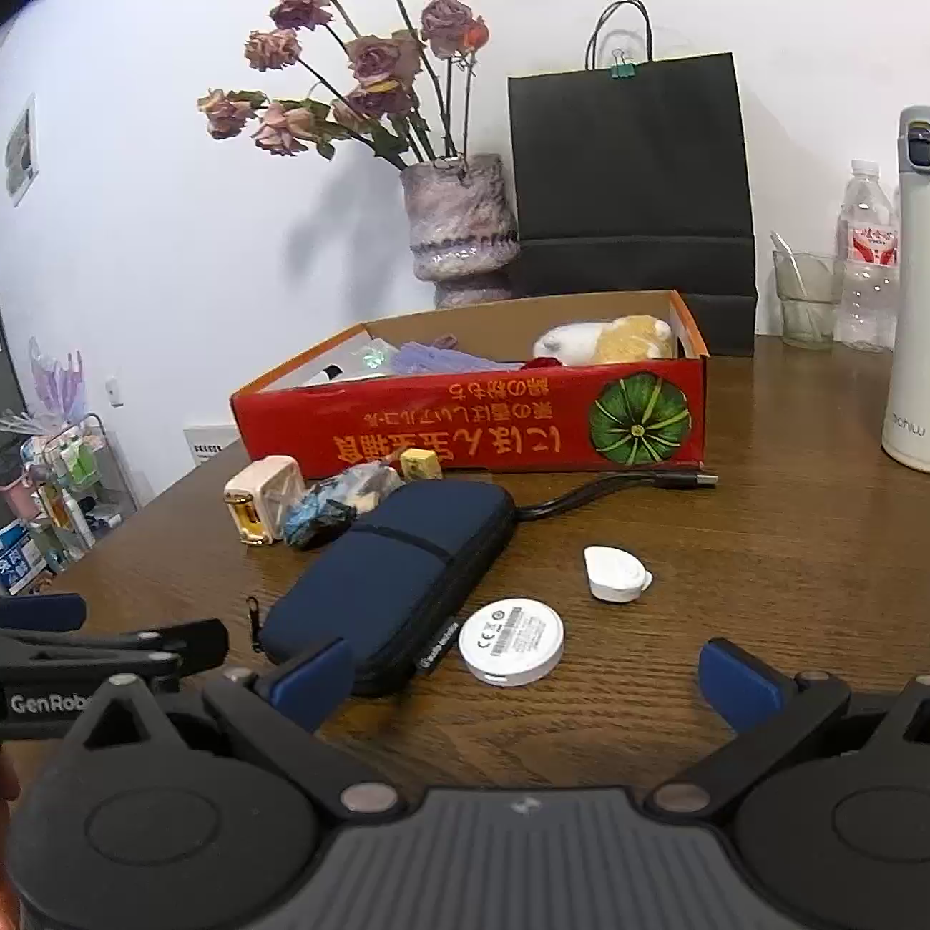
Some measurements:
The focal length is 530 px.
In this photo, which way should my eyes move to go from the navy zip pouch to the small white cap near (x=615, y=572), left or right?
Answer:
right
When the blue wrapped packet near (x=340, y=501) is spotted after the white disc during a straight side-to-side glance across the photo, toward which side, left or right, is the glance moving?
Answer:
left
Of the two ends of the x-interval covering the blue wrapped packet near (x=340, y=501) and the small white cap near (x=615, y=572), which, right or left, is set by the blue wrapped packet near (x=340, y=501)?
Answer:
left
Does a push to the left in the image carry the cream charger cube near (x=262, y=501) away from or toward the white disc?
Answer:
away from
